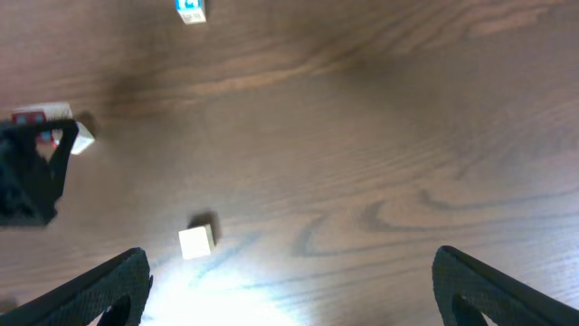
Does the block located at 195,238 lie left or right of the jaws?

Left

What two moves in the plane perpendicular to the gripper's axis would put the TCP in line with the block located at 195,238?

10.4 cm left and 14.6 cm down

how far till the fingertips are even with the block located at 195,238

19.3 cm

